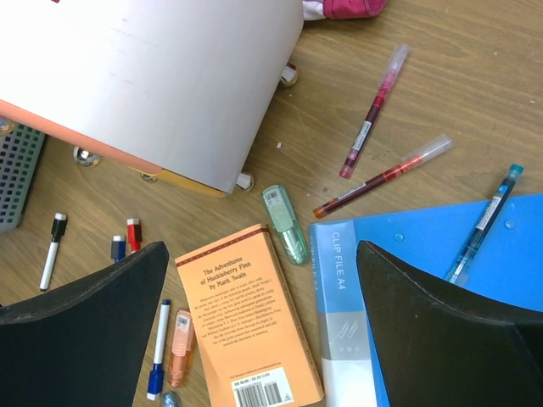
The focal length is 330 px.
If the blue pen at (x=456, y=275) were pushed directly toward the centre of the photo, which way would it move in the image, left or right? Left.
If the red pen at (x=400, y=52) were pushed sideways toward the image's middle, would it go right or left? Left.
